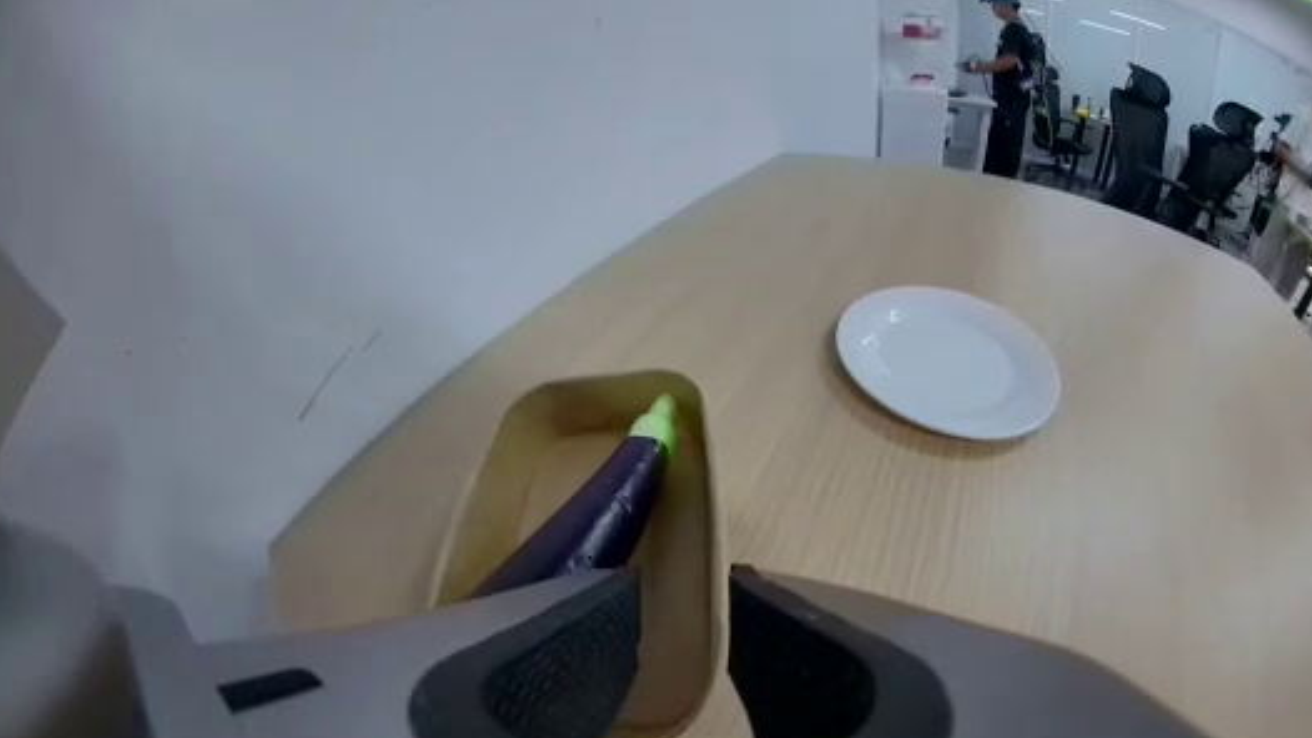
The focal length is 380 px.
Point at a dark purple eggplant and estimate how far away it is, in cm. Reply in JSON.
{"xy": [599, 512], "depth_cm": 13.8}
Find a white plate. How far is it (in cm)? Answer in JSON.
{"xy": [951, 360], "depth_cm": 21.7}
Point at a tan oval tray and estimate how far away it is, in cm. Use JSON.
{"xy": [697, 562], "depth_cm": 16.2}
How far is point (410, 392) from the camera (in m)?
0.296
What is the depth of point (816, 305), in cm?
29.5
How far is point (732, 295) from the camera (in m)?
0.326
